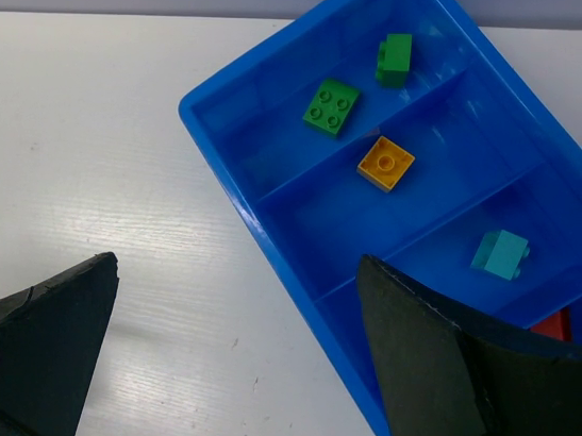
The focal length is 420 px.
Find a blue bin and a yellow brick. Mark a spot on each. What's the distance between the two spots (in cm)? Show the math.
Blue bin: at (498, 166), depth ~ 32.4 cm
Yellow brick: at (384, 165), depth ~ 33.2 cm
Difference in the image plane ~ 8.7 cm
Depth difference = 33.2 - 32.4 = 0.8 cm
Total distance = sqrt(difference in the image plane**2 + depth difference**2) = sqrt(8.7**2 + 0.8**2) = 8.7 cm
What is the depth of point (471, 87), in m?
0.300
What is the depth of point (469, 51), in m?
0.276
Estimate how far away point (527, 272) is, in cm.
31.8
